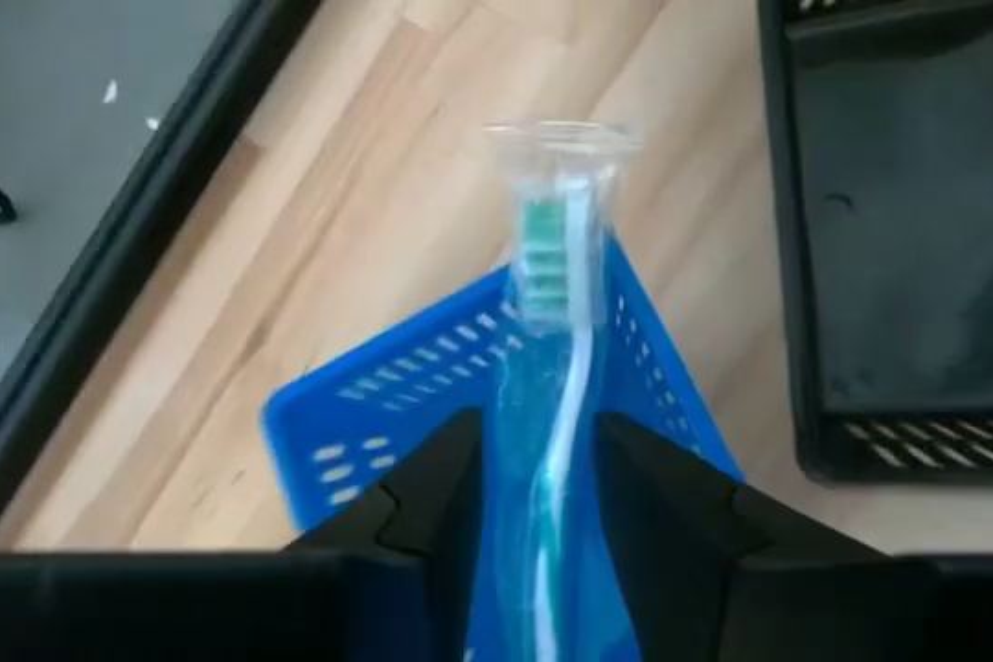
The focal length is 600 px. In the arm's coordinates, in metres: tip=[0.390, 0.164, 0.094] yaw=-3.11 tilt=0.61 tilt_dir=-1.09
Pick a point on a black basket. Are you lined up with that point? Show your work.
Black basket: pixel (924, 239)
Spot straight below the gripper: (580, 444)
Offset right in the image ≈ 0.098 m
Offset up in the image ≈ 0.059 m
Image right, in the arm's axes = (cos(yaw), sin(yaw)) = (cos(-3.11), sin(-3.11)) = (-1.000, -0.032)
Image up, in the arm's axes = (-sin(yaw), cos(yaw)) = (0.032, -1.000)
Move = offset right × image right + offset up × image up = 0.098 × (-1.000, -0.032) + 0.059 × (0.032, -1.000) = (-0.096, -0.062) m
Goal = tip + move = (0.390, 0.164) + (-0.096, -0.062) = (0.294, 0.102) m
Distance to move = √((-0.096)² + (-0.062)²) = 0.114 m
Lined up (within 0.02 m)? 0.114 ≥ 0.02, so no
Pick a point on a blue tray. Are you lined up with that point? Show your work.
Blue tray: pixel (372, 405)
Spot straight below the gripper: (580, 444)
Offset right in the image ≈ -0.076 m
Offset up in the image ≈ 0.014 m
Image right, in the arm's axes = (cos(yaw), sin(yaw)) = (cos(-3.11), sin(-3.11)) = (-1.000, -0.032)
Image up, in the arm's axes = (-sin(yaw), cos(yaw)) = (0.032, -1.000)
Move = offset right × image right + offset up × image up = -0.076 × (-1.000, -0.032) + 0.014 × (0.032, -1.000) = (0.076, -0.012) m
Goal = tip + move = (0.390, 0.164) + (0.076, -0.012) = (0.466, 0.152) m
Distance to move = √(0.076² + (-0.012)²) = 0.077 m
Lined up (within 0.02 m)? 0.077 ≥ 0.02, so no
